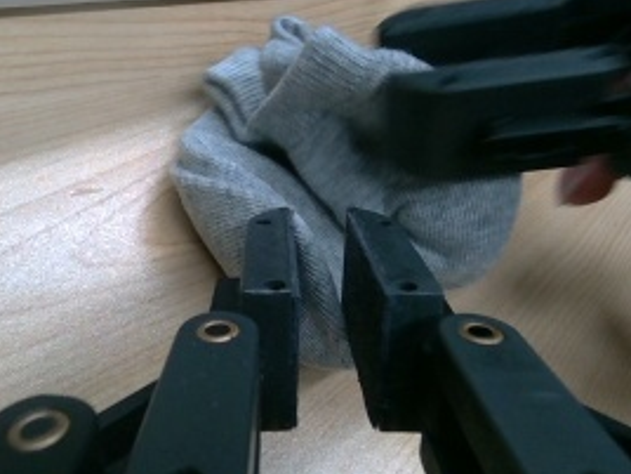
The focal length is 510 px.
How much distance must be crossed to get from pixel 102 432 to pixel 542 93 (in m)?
0.094

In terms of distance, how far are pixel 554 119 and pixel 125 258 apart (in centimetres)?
9.1

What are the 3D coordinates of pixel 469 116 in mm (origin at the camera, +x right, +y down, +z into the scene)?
(27, -21, 93)

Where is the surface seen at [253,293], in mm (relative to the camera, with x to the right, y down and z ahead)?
(-9, 8, 74)

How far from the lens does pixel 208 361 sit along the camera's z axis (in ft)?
0.203

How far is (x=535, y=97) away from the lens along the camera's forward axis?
0.301 feet

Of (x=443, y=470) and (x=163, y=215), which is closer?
(x=443, y=470)

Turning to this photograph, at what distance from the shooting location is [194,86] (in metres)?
0.151

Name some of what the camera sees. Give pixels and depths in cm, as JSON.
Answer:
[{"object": "grey sock", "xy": [323, 178], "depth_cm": 11.8}]

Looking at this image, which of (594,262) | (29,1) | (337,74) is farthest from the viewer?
(594,262)

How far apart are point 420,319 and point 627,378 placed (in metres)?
0.162

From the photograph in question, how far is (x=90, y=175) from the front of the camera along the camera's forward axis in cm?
11.6

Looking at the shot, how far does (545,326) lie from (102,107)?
0.524 feet

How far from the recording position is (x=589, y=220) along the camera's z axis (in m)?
0.252

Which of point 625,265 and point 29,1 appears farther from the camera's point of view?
point 625,265

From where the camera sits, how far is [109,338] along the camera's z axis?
0.099m

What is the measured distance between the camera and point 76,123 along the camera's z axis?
0.121 metres

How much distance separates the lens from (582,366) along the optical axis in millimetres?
186
